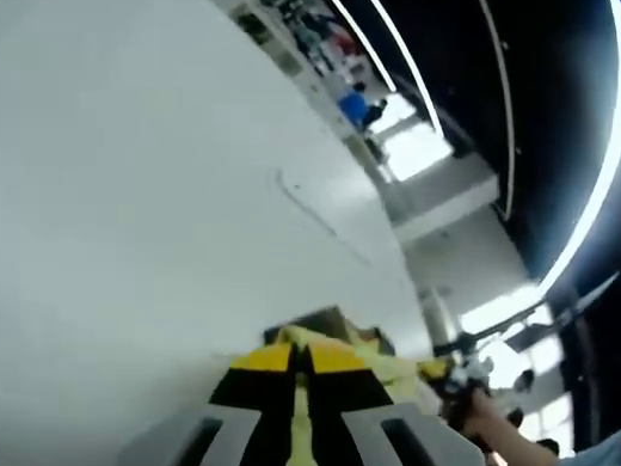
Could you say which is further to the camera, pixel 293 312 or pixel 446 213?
pixel 446 213

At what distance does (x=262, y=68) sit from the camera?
1.627 feet

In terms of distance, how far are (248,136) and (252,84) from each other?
18.4 centimetres

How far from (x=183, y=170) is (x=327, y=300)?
7.36 inches

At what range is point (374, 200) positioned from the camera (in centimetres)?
94.7

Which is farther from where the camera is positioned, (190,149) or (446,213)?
(446,213)

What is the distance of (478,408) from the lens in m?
0.301

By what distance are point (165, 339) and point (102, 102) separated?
0.515 feet

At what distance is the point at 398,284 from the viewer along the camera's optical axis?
2.052 ft

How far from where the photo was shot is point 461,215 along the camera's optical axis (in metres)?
4.081

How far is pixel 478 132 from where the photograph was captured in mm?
3535

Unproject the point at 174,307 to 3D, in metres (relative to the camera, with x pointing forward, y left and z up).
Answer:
(0.113, 0.069, -0.038)

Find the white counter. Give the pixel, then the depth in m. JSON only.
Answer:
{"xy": [121, 219], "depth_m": 0.105}

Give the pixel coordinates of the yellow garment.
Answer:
(366, 360)

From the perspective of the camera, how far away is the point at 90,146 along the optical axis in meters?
0.097

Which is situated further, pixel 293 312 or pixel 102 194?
pixel 293 312

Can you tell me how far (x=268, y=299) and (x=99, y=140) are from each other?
0.159 meters

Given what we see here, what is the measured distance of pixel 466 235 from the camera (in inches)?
167.16

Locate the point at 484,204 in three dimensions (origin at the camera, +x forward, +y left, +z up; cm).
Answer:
(393.8, -326.6, 53.5)
